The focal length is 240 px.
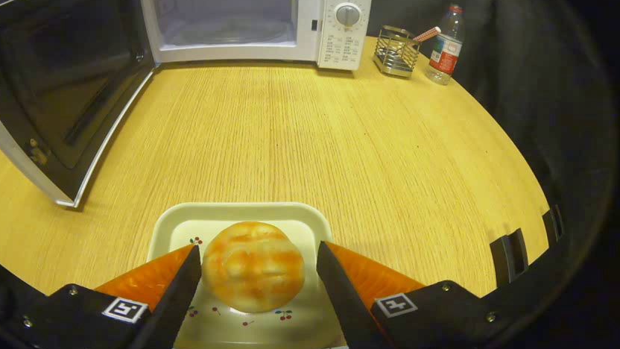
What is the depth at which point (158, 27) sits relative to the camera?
0.291 metres

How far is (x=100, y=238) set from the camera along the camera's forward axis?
0.546ft

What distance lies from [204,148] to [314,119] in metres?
0.151

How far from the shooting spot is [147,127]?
0.897ft

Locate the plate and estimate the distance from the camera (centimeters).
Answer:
[240, 215], 19.9 centimeters

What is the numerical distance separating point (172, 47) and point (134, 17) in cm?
11.2

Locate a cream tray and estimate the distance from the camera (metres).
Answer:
(174, 227), 0.184 metres

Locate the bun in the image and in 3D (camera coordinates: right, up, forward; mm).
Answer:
(252, 265), at (-31, -63, 134)

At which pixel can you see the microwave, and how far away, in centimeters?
(344,17), 30.1 centimeters

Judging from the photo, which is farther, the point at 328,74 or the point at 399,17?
the point at 399,17

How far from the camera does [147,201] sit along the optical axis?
0.203 meters

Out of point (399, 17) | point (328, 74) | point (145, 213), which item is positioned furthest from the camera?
point (399, 17)

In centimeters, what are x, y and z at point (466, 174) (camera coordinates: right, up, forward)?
(22.4, -0.6, 29.2)

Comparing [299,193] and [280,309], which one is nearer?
[280,309]

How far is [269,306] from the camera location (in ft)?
0.453

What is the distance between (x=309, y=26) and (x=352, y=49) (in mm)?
87

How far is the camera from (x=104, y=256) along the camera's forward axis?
6.12 inches

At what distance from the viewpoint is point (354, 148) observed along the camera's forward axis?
293 millimetres

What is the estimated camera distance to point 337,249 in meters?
0.147

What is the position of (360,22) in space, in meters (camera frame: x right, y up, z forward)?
(0.096, 0.269, 0.314)

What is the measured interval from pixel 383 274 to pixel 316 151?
0.195 meters

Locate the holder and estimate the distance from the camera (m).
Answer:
(396, 51), 0.420 m
